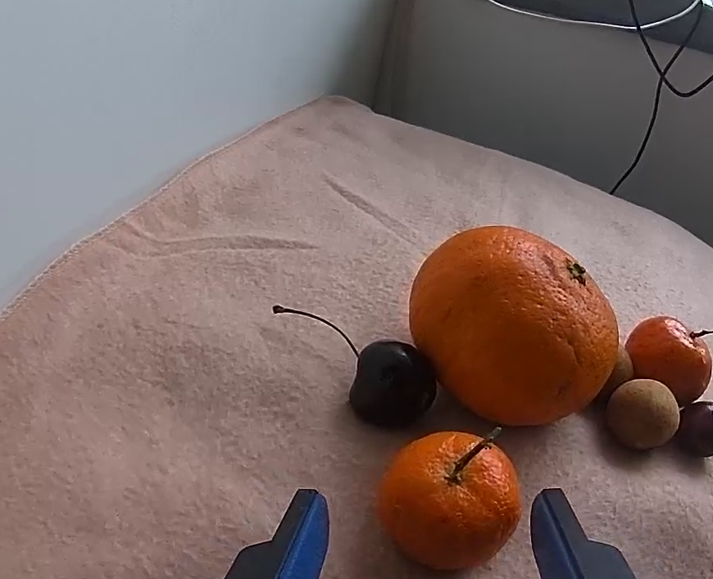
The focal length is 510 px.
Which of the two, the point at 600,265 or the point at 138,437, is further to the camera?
the point at 600,265

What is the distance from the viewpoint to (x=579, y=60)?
416mm

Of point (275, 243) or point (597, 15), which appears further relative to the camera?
point (597, 15)

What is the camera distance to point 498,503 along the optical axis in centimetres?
11.1

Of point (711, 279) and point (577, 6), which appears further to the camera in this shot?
point (577, 6)

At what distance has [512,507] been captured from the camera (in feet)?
0.370

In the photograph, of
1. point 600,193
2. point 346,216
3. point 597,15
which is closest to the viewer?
point 346,216

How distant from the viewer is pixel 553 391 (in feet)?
0.445

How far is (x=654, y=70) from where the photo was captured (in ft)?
1.275

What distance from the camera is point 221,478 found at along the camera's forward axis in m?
0.132

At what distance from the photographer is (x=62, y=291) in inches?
6.81

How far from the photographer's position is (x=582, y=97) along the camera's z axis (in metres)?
0.432

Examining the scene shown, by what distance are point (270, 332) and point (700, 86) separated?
43.2 centimetres

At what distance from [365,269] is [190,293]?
0.075 metres

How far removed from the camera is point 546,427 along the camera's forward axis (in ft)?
0.536

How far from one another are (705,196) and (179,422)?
0.512 metres

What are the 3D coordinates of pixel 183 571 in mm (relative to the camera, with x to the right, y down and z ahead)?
(-47, 68, 108)

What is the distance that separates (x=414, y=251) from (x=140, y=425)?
146 millimetres

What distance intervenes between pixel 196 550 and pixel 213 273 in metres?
0.116

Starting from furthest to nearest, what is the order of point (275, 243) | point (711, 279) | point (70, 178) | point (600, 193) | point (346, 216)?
point (600, 193) > point (711, 279) > point (346, 216) > point (275, 243) > point (70, 178)

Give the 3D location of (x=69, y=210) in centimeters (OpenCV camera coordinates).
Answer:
(-11.8, -3.6, 18.1)

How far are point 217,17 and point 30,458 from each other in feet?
0.694

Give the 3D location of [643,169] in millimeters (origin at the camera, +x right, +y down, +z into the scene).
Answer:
(279, -132, 438)
